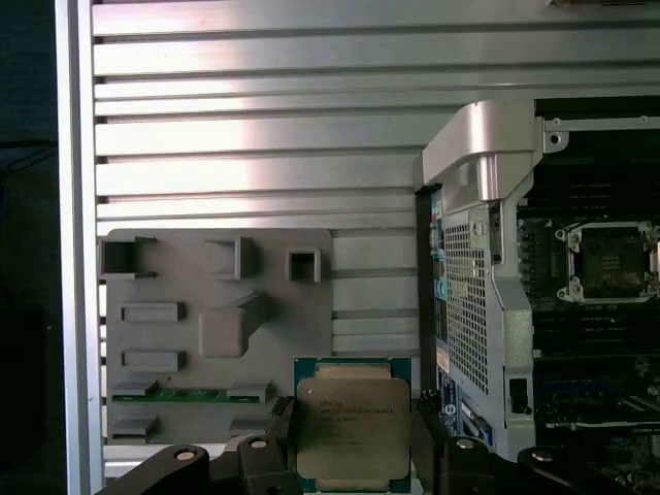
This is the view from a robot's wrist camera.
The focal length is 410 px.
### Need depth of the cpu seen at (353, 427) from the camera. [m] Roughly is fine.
0.15 m

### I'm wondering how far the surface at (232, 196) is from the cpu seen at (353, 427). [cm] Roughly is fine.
29 cm

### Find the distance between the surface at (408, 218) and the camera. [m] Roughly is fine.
0.40 m

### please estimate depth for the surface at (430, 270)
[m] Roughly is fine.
0.38 m

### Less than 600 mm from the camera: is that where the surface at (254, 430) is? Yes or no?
yes

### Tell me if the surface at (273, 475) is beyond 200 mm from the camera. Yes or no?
no

